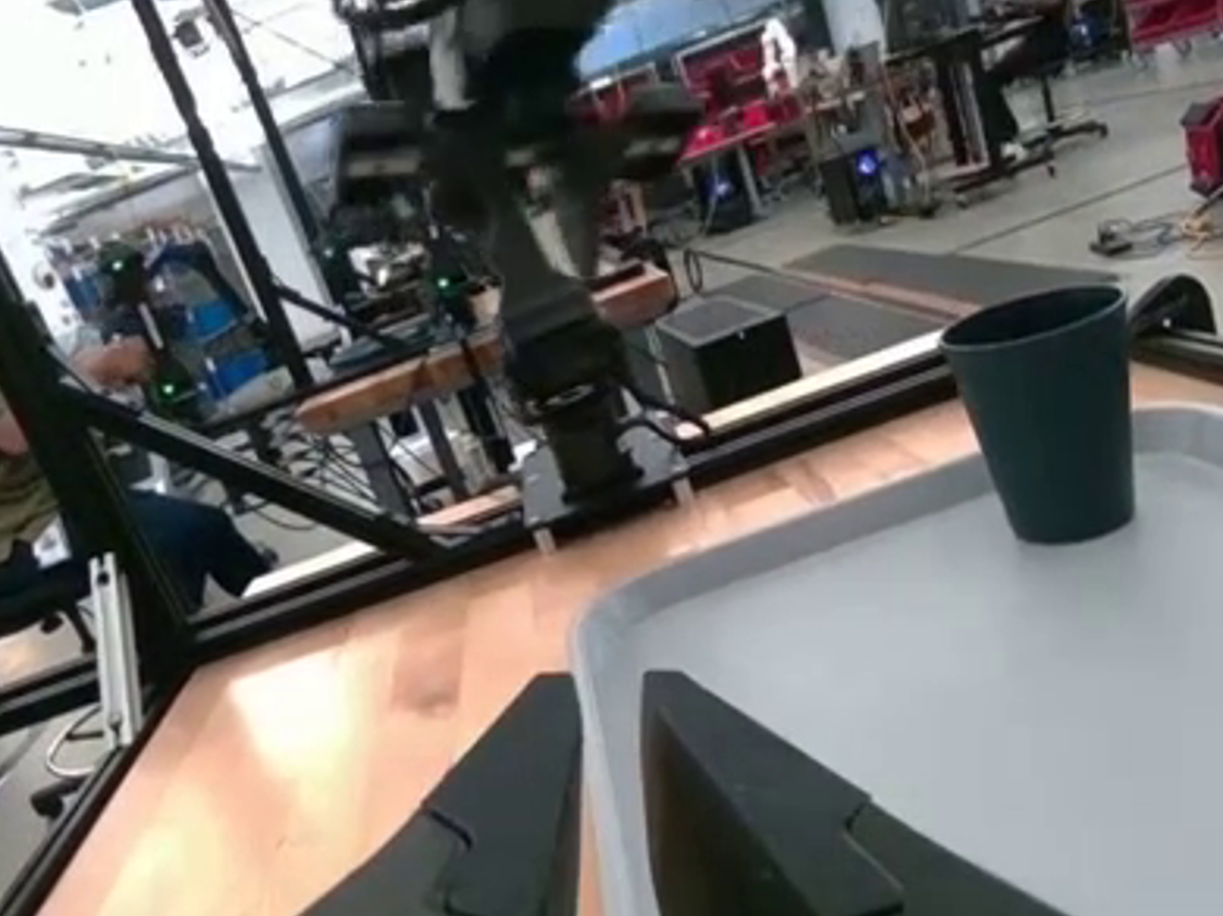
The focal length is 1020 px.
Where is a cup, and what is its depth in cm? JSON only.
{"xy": [1036, 352], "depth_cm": 44.6}
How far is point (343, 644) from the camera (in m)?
0.71
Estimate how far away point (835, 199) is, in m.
5.31
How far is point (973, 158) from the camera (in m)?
5.12
